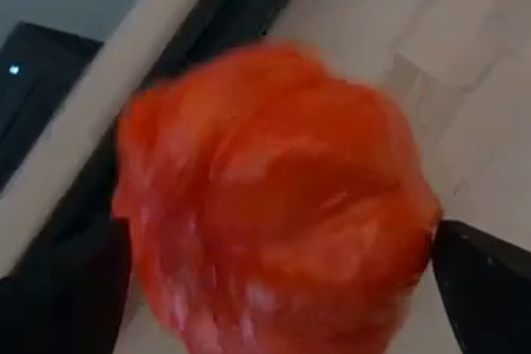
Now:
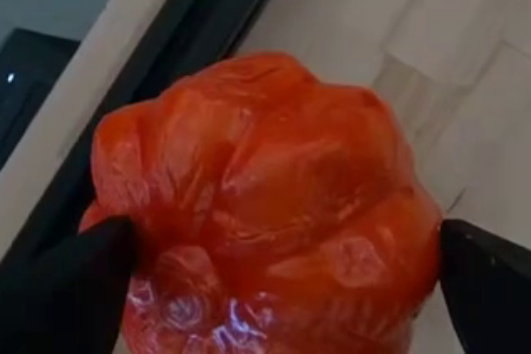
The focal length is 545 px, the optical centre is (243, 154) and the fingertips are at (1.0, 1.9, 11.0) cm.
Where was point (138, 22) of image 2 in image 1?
[168, 20]
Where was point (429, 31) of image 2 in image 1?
[435, 35]
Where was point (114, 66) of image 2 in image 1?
[143, 64]
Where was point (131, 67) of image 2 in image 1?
[160, 65]
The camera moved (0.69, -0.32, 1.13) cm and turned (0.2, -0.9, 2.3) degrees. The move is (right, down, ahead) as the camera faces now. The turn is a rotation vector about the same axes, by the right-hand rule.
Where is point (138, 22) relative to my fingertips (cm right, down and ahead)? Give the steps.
In image 1: (168, 20)
Lens distortion: small
With the camera's turn undone = (168, 20) rotated by (-0.2, 0.9, -2.3) degrees = (172, 25)
Parallax in x = 172 - 138 = 34 px
Pixels from centre = 172 - 243 = -71 px
Depth = (focal length * move right - pixels from centre * move ahead) / parallax = (545 * 0.69 - (-71) * 1.13) / 34 = (376.05 - (-80.23)) / 34 = 456.28 / 34 = 13.4 cm
Right of the camera = (x - centre x) * depth / focal length = (138 - 243) * 13.4 / 545 = -2.6 cm
Down from the camera = (y - centre y) * depth / focal length = (22 - 154) * 13.4 / 545 = -3.2 cm
From the fingertips = (right, down, depth) - fingertips = (-2.6, -3.2, 13.4) - (1.0, 1.9, 11.0) = (-3.6, -5.1, 2.4) cm
If I closed now, would that point be between the fingertips? no
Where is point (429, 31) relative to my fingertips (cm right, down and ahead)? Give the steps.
In image 1: (435, 35)
Lens distortion: small
With the camera's turn undone = (435, 35) rotated by (-0.2, 0.9, -2.3) degrees = (440, 29)
Parallax in x = 440 - 429 = 11 px
Pixels from centre = 440 - 243 = 197 px
Depth = (focal length * move right - pixels from centre * move ahead) / parallax = (545 * 0.69 - 197 * 1.13) / 11 = (376.05 - 222.61) / 11 = 153.44 / 11 = 13.9 cm
Right of the camera = (x - centre x) * depth / focal length = (429 - 243) * 13.9 / 545 = 4.7 cm
Down from the camera = (y - centre y) * depth / focal length = (31 - 154) * 13.9 / 545 = -3.1 cm
From the fingertips = (right, down, depth) - fingertips = (4.7, -3.1, 13.9) - (1.0, 1.9, 11.0) = (3.7, -5.0, 2.9) cm
If I closed now, would that point be between the fingertips? no
